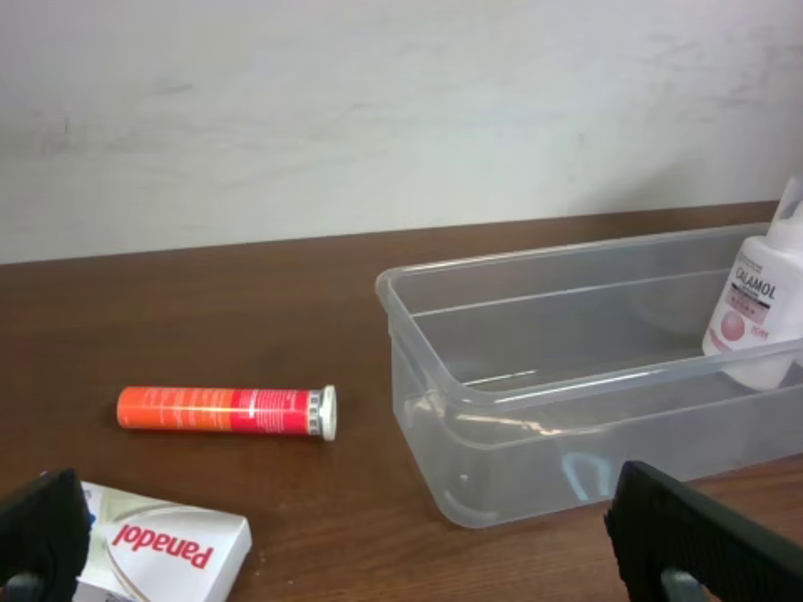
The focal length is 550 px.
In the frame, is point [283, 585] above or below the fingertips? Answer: below
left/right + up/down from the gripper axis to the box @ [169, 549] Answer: left: 85 millimeters and down: 139 millimeters
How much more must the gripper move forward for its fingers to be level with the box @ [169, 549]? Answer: about 103 millimeters
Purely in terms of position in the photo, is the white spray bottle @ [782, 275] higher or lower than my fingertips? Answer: higher
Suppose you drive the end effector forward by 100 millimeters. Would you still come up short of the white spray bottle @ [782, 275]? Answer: yes
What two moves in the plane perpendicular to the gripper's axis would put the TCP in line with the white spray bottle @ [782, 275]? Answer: right: 283 millimeters and down: 68 millimeters
